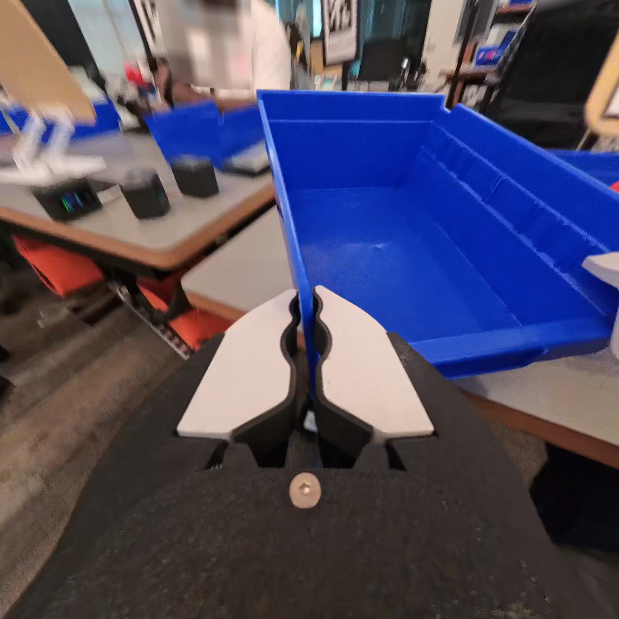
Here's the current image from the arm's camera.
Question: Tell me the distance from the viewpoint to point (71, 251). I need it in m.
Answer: Approx. 0.511 m.

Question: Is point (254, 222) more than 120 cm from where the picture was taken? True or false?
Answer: False.

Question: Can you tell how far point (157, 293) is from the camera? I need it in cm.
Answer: Approx. 103.2 cm.

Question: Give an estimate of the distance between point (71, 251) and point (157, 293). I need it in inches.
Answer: Approx. 21.3 in.

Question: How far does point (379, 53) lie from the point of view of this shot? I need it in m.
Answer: Approx. 2.545 m.

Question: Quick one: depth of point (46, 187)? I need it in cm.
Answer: Approx. 43.0 cm.

